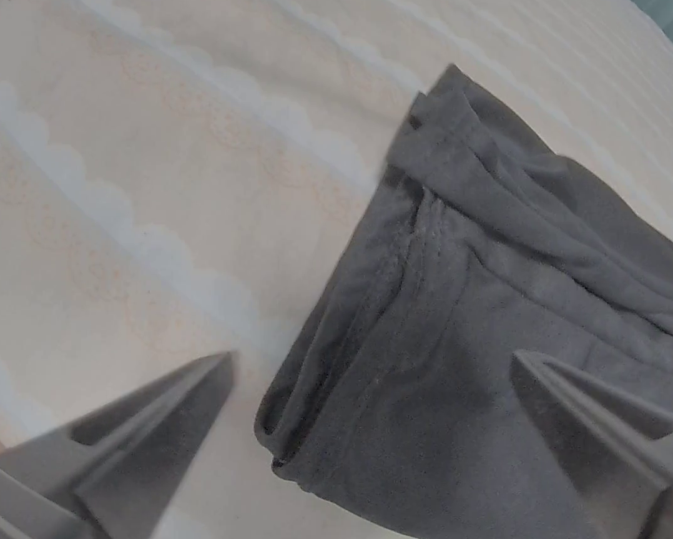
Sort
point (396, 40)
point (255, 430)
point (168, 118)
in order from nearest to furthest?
point (255, 430) → point (168, 118) → point (396, 40)

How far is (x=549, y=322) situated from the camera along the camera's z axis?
13.1 cm

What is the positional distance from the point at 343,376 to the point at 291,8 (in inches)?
7.86

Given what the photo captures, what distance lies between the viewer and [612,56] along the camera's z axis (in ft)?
0.922

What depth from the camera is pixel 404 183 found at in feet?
0.445

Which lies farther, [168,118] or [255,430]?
[168,118]

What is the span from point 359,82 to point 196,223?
110 millimetres

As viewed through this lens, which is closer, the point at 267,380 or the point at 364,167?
the point at 267,380

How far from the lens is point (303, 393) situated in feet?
0.334

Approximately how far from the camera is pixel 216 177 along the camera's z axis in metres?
0.123

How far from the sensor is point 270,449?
10.0 cm

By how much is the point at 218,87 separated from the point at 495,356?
0.167m

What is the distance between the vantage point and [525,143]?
0.157 m

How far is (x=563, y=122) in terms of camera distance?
195 millimetres

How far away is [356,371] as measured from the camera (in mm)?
106

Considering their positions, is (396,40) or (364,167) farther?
(396,40)

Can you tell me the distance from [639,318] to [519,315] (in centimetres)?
10.6

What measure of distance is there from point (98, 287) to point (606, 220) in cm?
26.3

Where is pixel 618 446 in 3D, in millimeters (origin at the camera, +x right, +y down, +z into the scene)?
(54, 39, 49)

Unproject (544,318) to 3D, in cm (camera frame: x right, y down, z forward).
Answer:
(9.3, 2.6, 13.1)

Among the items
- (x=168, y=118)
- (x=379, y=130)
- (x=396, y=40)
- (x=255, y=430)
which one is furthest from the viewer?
(x=396, y=40)

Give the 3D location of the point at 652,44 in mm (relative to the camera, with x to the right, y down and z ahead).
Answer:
(741, -489, 417)

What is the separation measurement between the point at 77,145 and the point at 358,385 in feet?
0.475
